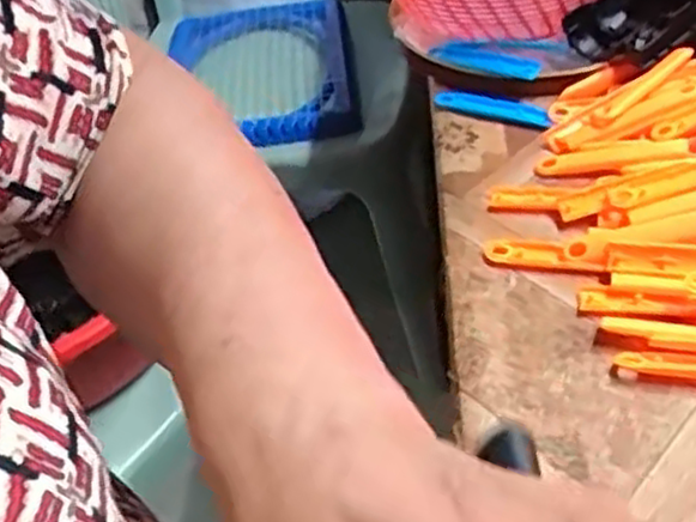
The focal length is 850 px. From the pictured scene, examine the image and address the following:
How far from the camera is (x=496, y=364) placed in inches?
13.84

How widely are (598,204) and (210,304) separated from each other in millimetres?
221

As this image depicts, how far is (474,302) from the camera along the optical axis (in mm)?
379

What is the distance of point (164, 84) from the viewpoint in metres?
0.34

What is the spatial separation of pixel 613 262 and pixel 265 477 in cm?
22.0

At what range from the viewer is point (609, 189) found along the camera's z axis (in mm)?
403

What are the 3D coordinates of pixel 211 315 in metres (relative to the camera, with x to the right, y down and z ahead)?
(-0.040, 0.016, 0.257)

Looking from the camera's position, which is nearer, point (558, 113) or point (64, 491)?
point (64, 491)

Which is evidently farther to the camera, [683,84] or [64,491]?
[683,84]

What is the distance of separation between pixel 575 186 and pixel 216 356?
0.24 meters

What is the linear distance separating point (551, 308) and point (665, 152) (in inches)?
4.40

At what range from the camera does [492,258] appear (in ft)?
1.30

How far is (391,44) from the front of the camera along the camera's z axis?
50.11 inches

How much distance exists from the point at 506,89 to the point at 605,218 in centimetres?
11.8

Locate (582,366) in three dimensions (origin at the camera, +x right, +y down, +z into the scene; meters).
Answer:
(0.097, 0.044, 0.347)

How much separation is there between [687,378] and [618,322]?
1.46 inches

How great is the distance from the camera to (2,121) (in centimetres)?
27.4

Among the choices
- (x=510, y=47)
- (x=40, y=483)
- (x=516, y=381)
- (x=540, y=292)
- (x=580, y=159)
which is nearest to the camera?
(x=40, y=483)

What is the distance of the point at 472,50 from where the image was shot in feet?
1.64

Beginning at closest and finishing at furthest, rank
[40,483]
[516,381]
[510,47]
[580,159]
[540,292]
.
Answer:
1. [40,483]
2. [516,381]
3. [540,292]
4. [580,159]
5. [510,47]

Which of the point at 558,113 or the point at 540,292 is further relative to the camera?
the point at 558,113

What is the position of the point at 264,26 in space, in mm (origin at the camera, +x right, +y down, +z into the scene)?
(-120, -337, 1212)

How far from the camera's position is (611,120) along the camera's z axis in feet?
1.44
